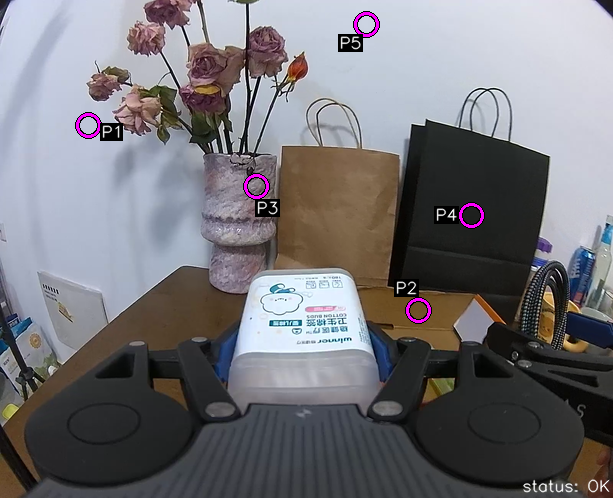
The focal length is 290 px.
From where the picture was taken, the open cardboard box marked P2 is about 42.3 centimetres away.
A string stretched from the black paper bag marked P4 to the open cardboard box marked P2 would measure 17.8 centimetres.
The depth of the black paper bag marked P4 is 40.0 centimetres.
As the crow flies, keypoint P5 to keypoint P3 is 39.0 centimetres.
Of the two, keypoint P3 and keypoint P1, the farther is keypoint P1.
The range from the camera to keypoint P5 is 40.9 centimetres.
